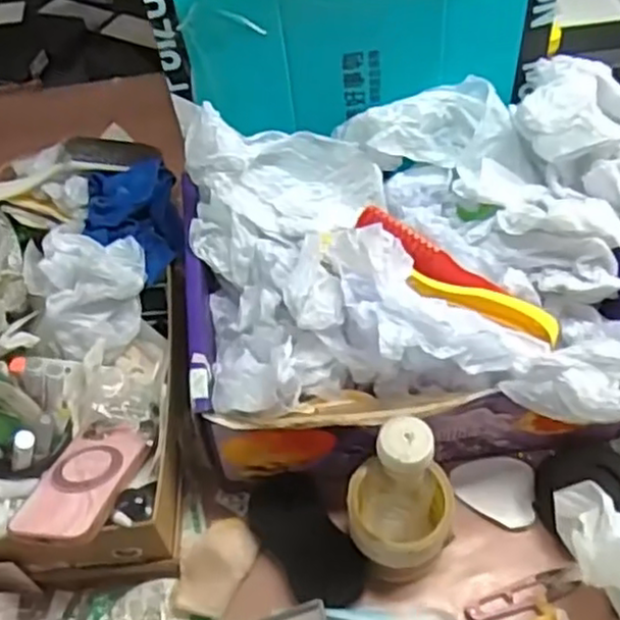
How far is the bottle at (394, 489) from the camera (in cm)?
58.0
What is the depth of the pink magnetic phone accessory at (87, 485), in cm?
58.9
